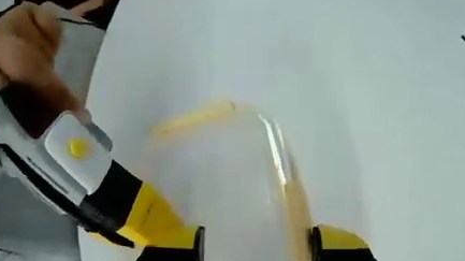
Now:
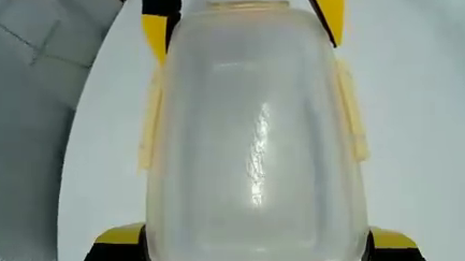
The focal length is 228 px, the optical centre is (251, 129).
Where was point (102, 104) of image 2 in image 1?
[100, 94]
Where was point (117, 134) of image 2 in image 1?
[108, 108]
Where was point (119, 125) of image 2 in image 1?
[109, 102]
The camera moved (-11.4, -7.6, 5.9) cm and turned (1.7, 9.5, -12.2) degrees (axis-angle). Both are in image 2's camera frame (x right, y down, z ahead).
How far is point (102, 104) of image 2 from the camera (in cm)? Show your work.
Match in image 1: (100, 94)
Lens distortion: too large to triangulate
Depth by eye: about 20.2 cm
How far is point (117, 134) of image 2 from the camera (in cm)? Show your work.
Match in image 1: (108, 108)
Lens distortion: too large to triangulate
Depth by eye: about 18.9 cm
